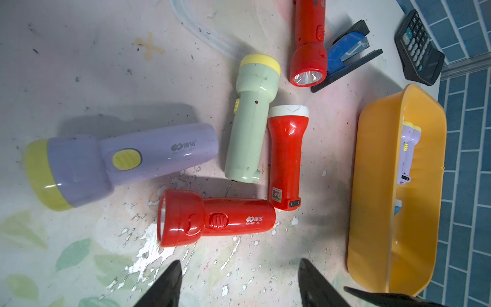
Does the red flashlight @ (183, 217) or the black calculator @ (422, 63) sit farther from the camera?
the black calculator
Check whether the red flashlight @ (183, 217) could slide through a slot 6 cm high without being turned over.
yes
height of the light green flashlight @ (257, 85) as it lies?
4.5 cm
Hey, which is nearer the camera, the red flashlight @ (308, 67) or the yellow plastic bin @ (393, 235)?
the red flashlight
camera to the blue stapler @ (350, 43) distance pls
26.5 cm
